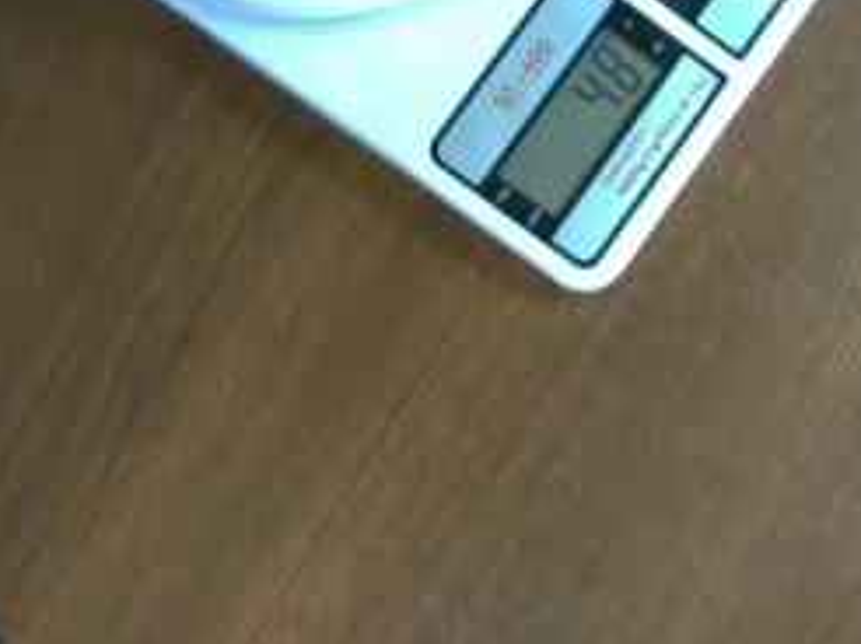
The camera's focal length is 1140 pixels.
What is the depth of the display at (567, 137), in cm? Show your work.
Real size ≈ 5.2 cm
Edge pixels: (525, 196), (634, 46)
Apparent size = √((634 − 525)² + (196 − 46)²) = 185 px
Depth = focal length × real size ÷ apparent size = 1140 × 5.2 ÷ 185 = 32.0 cm
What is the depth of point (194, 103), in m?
0.334
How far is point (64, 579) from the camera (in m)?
0.322
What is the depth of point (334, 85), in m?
0.309
